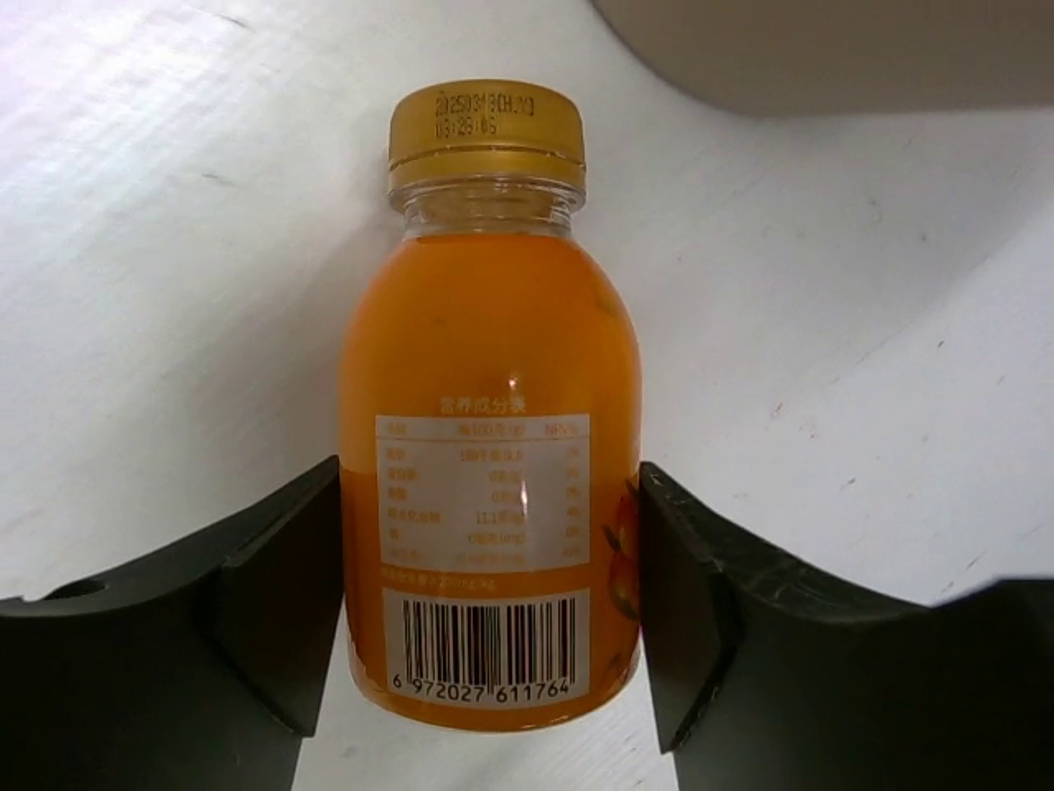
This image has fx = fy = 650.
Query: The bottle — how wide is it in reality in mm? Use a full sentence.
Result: Edge to edge, the bottle spans 58 mm.
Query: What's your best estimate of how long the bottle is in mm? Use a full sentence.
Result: In real life, the bottle is about 114 mm long.
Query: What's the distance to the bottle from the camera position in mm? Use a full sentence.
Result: The z-distance from the camera to the bottle is 108 mm.
